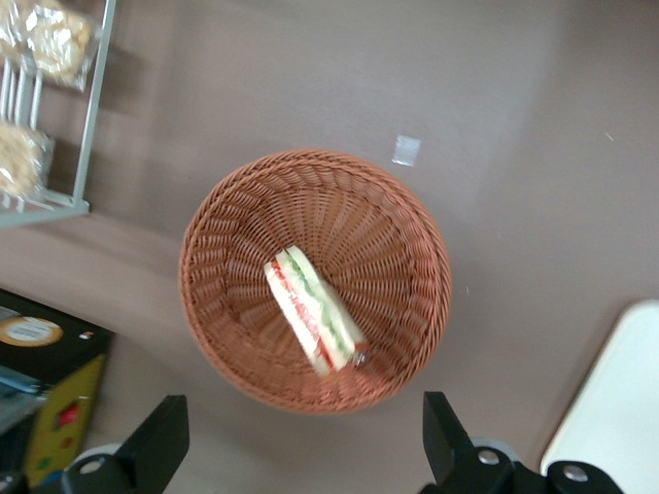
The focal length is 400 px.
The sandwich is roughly 5.5 centimetres across.
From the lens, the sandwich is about 39.6 centimetres away.
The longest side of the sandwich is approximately 14.0 centimetres.
